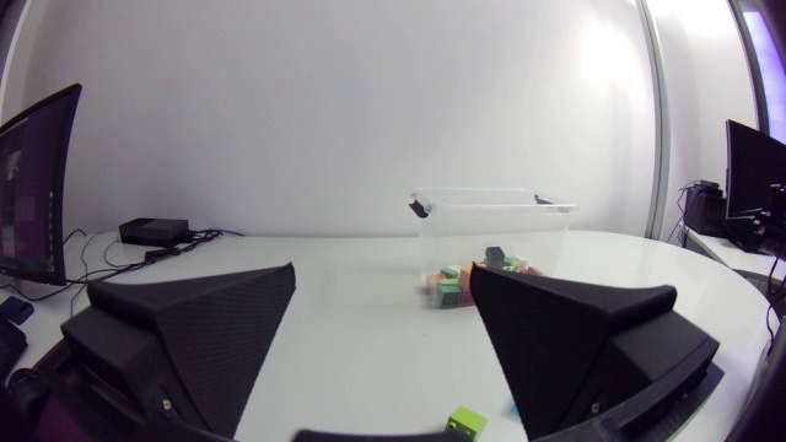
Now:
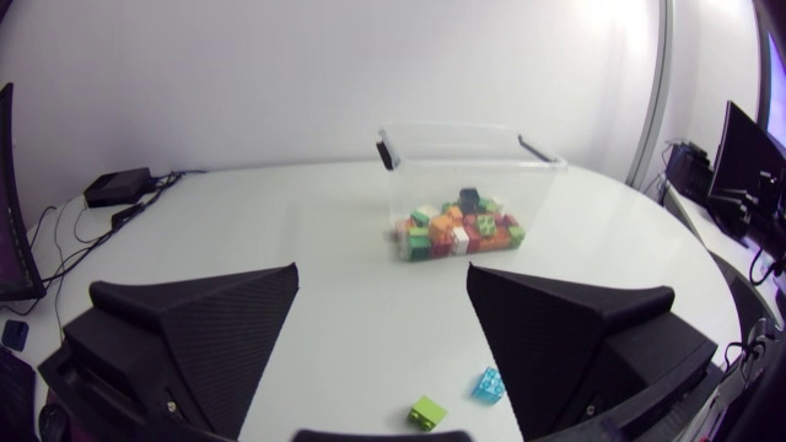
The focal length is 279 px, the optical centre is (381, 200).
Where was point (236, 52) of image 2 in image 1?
[282, 126]
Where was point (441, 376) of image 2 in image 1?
[477, 400]
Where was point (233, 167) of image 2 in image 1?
[271, 234]
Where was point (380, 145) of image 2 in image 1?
[412, 204]
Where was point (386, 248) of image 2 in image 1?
[418, 299]
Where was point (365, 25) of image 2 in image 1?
[395, 109]
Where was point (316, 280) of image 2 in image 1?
[347, 323]
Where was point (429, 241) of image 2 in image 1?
[459, 288]
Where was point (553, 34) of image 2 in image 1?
[560, 105]
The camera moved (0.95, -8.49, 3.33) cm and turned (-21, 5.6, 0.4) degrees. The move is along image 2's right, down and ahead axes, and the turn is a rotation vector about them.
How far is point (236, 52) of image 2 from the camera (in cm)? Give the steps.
Same point in image 1: (282, 126)
Lens distortion: too large to triangulate
Depth ≈ 54.9 cm
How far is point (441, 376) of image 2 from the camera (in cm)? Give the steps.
Same point in image 1: (477, 400)
Lens distortion: too large to triangulate
Depth ≈ 27.0 cm
